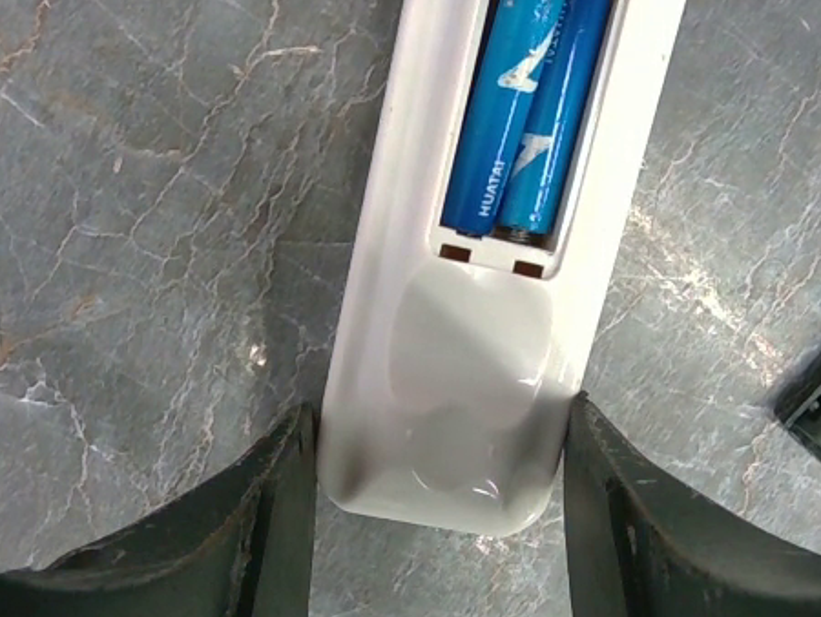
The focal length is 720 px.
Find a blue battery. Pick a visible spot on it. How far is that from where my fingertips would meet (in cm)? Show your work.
Where the fingertips would meet: at (445, 424), depth ≈ 14.9 cm
Blue battery: at (520, 41), depth ≈ 12.2 cm
Ahead = object depth − fingertip depth = 12.2 − 14.9 = -2.7 cm
Right of the fingertips ≈ 1.3 cm
Down from the fingertips ≈ -6.9 cm
Distance = √(ahead² + right² + down²) = √((-2.7)² + 1.3² + (-6.9)²) = 7.5 cm
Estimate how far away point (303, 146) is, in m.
0.141
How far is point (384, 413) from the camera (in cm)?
13.7
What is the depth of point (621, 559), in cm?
8.9
